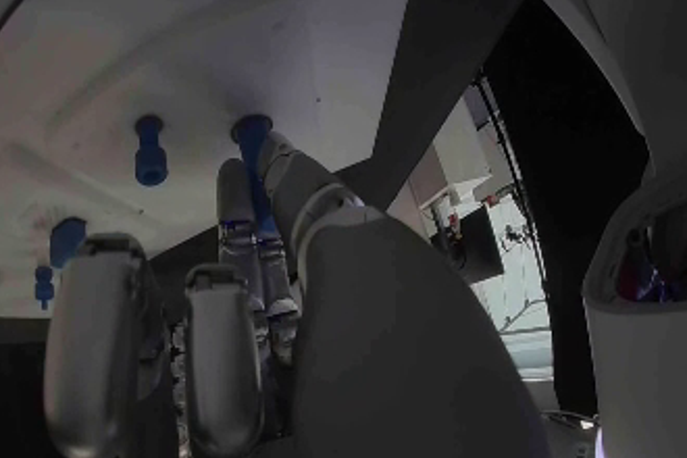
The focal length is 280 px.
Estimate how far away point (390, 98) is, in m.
0.175
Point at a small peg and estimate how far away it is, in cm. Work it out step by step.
Position in the image: (153, 146)
Opposite edges: (149, 115), (152, 186)
Size in the image = √((152 - 149)² + (186 - 115)²) = 71 px
True size ≈ 2.5 cm
Depth = focal length × true size / size in the image = 280 × 2.5 / 71 = 9.9 cm
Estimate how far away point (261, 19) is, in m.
0.085
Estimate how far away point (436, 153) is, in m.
1.535
